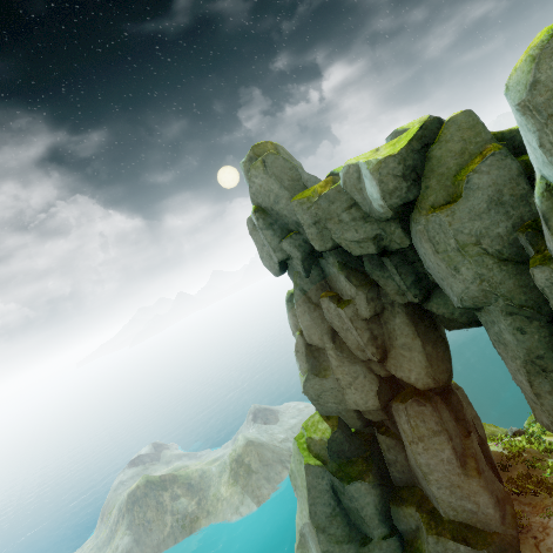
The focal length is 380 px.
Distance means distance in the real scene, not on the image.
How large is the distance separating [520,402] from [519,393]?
1.72 metres

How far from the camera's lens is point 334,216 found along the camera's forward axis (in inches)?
526

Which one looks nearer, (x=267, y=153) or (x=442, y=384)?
(x=442, y=384)

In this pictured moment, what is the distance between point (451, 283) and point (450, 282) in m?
0.04

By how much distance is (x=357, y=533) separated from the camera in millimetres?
18174

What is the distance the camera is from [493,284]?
9343 mm

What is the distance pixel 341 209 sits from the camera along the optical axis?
13058 mm

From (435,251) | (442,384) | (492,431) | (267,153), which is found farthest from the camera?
(492,431)

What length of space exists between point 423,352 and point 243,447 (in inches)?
1692

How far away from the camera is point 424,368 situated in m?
15.5

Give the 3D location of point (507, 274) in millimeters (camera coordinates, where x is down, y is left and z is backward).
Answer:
(-89, -5685, -9325)

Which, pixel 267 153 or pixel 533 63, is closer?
pixel 533 63

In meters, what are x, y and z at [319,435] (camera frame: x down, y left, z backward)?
(7.88, -2.18, -19.36)

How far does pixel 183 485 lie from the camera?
170 feet

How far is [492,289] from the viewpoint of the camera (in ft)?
30.7

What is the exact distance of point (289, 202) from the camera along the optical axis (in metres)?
16.6

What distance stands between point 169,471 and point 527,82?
227 ft

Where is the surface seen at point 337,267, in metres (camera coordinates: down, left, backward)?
(-0.44, -2.55, -15.71)

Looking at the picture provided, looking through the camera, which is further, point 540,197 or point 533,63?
point 540,197

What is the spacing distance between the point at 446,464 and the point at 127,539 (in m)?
47.3

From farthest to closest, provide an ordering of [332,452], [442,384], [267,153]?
[332,452]
[267,153]
[442,384]

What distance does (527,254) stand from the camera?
9.35m

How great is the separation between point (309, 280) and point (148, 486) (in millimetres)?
46819
